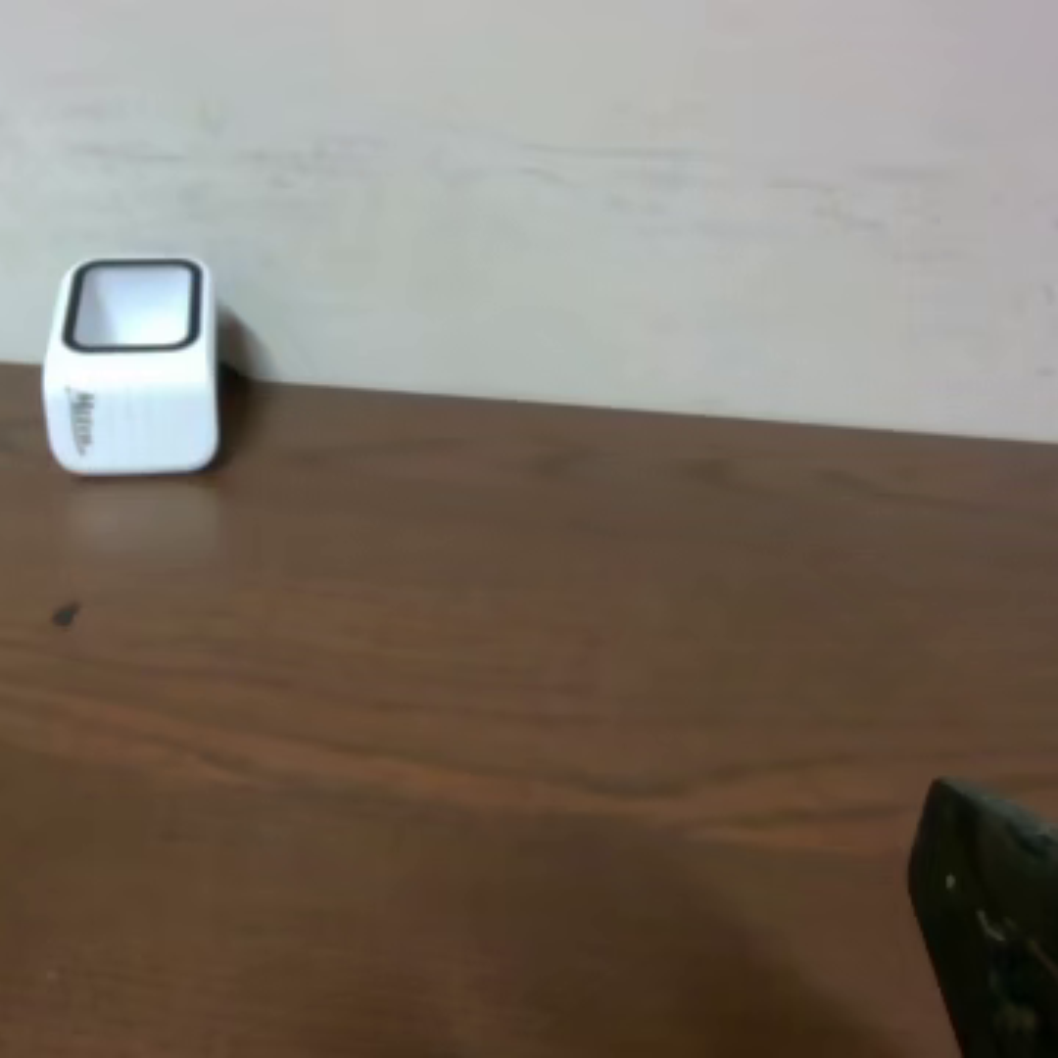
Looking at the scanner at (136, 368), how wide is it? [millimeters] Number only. 88
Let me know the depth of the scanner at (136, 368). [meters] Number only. 0.479
